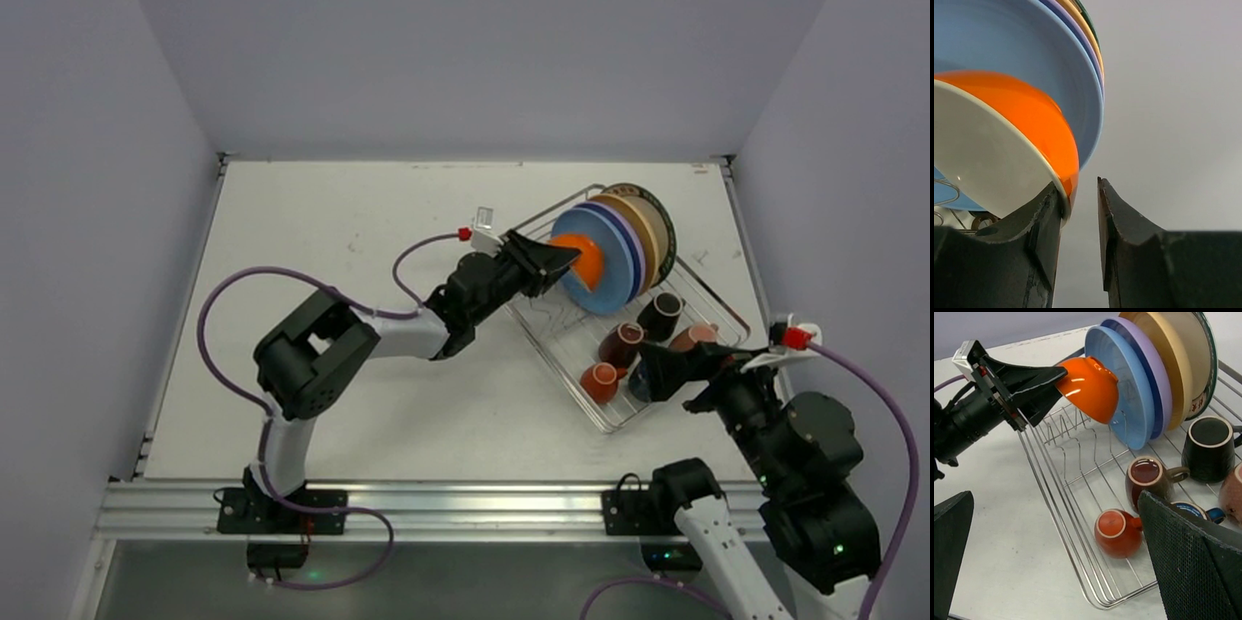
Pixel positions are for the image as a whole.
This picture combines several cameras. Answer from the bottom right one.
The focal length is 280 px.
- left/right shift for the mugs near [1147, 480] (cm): right by 11.2
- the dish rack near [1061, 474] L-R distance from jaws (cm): right by 1.1
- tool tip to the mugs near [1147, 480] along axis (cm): 11.1
